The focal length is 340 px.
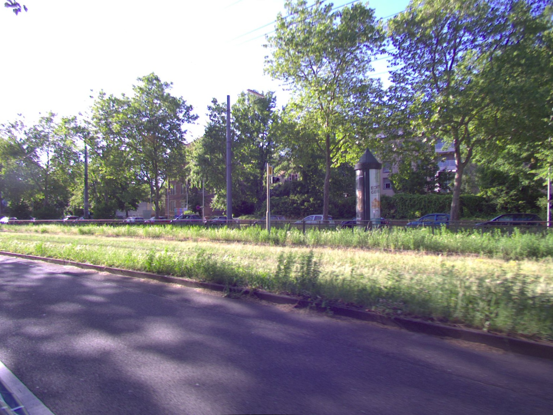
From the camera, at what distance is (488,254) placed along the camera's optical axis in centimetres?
970

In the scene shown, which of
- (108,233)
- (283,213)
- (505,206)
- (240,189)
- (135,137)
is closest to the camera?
(108,233)

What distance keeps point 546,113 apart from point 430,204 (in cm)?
1996

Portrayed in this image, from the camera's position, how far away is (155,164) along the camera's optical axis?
38.2 m

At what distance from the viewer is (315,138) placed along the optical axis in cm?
3005

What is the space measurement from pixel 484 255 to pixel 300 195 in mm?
34692

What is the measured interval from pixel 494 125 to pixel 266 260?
59.9ft

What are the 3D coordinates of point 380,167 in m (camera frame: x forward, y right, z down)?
(21.26, 6.30, -2.36)

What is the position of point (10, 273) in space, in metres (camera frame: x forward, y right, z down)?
(8.48, -6.74, 1.62)

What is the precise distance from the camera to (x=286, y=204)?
148 ft

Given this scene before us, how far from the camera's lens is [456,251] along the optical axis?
405 inches

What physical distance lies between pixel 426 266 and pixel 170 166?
33.5 metres

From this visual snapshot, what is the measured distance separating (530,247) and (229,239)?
10735 millimetres

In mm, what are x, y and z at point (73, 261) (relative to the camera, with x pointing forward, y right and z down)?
(9243, -5580, 1431)

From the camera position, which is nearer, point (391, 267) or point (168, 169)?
point (391, 267)

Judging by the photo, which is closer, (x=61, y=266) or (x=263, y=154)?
(x=61, y=266)

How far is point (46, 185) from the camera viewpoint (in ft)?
182

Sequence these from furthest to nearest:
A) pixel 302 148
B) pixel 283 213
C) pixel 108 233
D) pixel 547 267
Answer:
pixel 283 213
pixel 302 148
pixel 108 233
pixel 547 267

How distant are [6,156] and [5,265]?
52299 millimetres

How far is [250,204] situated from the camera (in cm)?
5564

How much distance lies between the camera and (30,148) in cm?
4996

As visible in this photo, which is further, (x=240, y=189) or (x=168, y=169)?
(x=240, y=189)

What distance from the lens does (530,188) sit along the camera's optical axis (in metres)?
35.5
